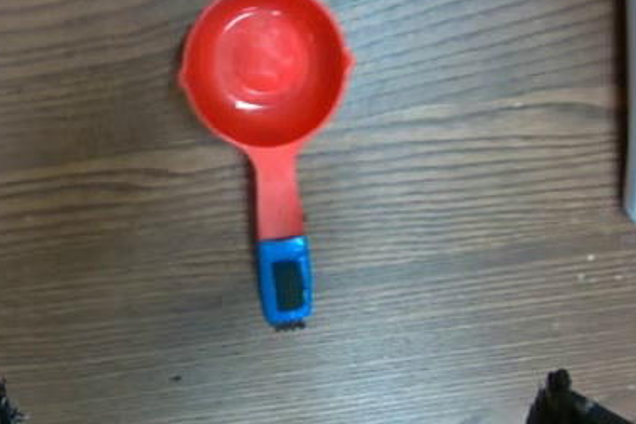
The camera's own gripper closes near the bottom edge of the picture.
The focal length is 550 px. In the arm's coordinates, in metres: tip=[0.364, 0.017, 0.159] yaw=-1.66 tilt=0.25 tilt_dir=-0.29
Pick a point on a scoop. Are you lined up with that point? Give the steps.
Scoop: at (276, 189)
Spot straight below the gripper: (258, 224)
Error right in the image ≈ 0.008 m
Error up in the image ≈ 0.016 m
Image right, in the arm's axes = (cos(yaw), sin(yaw)) = (cos(-1.66), sin(-1.66)) = (-0.089, -0.996)
Image up, in the arm's axes = (-sin(yaw), cos(yaw)) = (0.996, -0.089)
Move = error right × image right + error up × image up = 0.008 × (-0.089, -0.996) + 0.016 × (0.996, -0.089) = (0.015, -0.009) m
Target = tip + move = (0.364, 0.017) + (0.015, -0.009) = (0.379, 0.008) m
Distance to move = √(0.015² + (-0.009)²) = 0.017 m
Lined up (within 0.02 m)? 0.017 < 0.02, so yes
